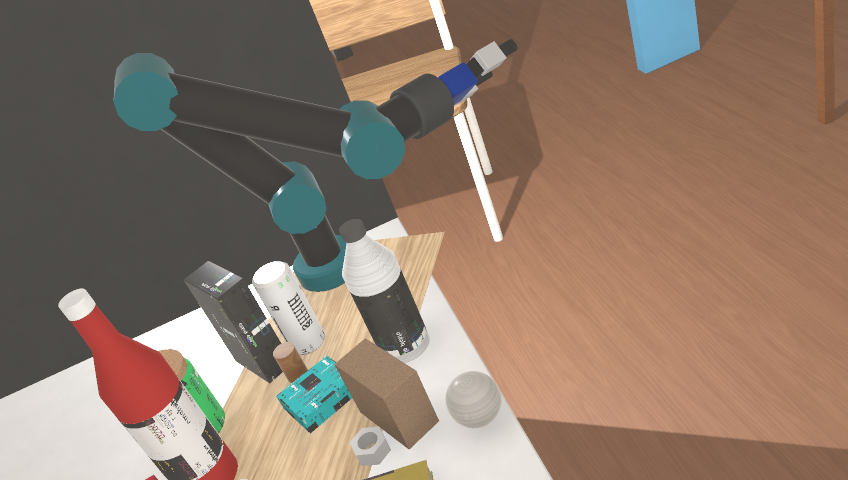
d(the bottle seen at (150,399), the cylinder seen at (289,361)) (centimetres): 22
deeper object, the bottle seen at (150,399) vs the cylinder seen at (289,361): cylinder
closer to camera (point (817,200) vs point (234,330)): point (234,330)
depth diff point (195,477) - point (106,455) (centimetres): -15
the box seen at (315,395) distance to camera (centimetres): 97
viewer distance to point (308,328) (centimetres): 106
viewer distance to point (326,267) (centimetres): 117
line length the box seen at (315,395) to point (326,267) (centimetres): 25
